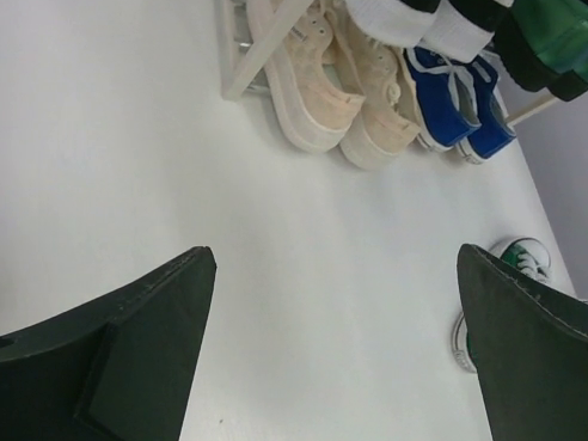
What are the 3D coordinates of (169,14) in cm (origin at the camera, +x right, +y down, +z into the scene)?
(-14.3, -23.6, 53.6)

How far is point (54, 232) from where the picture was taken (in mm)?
408

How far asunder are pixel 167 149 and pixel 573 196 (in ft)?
2.34

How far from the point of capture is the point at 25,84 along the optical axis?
434 mm

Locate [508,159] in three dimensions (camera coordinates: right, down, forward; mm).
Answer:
(380, -108, 795)

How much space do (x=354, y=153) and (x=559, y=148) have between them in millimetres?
487

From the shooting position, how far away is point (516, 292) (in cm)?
9.7

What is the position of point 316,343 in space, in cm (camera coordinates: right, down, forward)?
(2.4, 12.9, 49.6)

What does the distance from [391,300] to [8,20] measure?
1.611 feet

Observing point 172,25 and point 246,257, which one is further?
point 172,25

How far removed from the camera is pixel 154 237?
0.45 metres

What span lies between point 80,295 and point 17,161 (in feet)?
0.42

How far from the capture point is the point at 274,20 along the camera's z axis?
43.2cm

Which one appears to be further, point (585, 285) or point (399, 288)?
point (585, 285)

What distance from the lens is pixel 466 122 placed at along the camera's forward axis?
0.60 meters

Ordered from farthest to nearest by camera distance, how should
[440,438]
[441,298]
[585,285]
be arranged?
[585,285]
[441,298]
[440,438]

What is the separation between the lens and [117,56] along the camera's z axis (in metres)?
0.49

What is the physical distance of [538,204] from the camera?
799 mm

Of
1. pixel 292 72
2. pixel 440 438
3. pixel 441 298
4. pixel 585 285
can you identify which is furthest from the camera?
pixel 585 285

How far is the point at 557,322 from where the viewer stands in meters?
0.08

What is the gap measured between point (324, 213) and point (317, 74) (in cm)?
16.3

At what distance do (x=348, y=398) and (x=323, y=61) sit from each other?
14.18 inches
